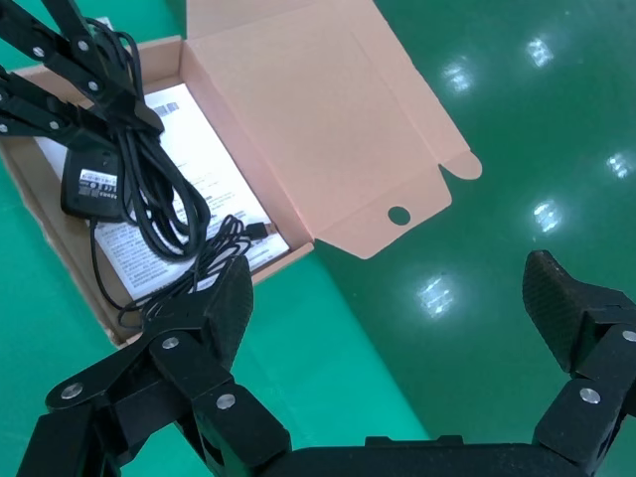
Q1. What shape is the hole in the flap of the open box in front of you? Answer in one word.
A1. Round

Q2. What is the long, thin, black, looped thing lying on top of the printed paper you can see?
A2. It is a bundled cable.

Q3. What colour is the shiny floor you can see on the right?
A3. The floor is dark green.

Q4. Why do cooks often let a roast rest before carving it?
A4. Resting lets the juices settle back through the meat, so less runs out when it is cut.

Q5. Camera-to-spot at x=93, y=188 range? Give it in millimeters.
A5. 379

